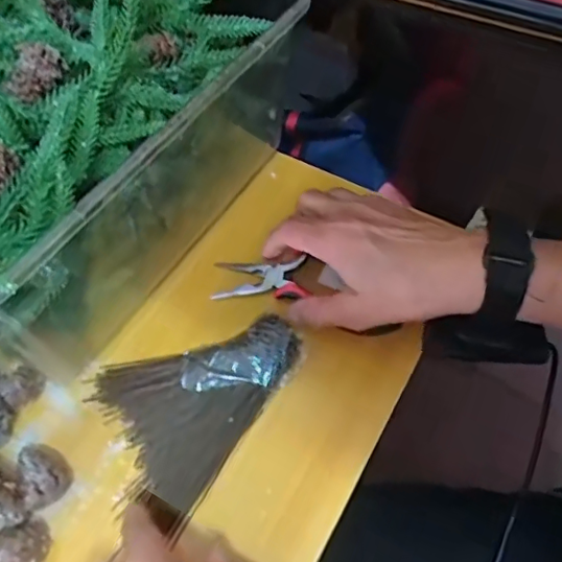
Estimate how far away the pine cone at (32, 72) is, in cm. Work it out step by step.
Edge pixels: (9, 73), (66, 72)
Actual size ≈ 3.0 cm
Apparent size = √((66 − 9)² + (73 − 72)²) = 57 px
Focal length ≈ 590 px
Distance from the camera = focal length × actual size / apparent size = 590 × 3.0 / 57 = 31.1 cm
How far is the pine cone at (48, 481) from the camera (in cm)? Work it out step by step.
Edge pixels: (39, 443), (39, 510)
Actual size ≈ 3.7 cm
Apparent size = 510 − 443 = 67 px
Distance from the camera = focal length × actual size / apparent size = 590 × 3.7 / 67 = 32.6 cm
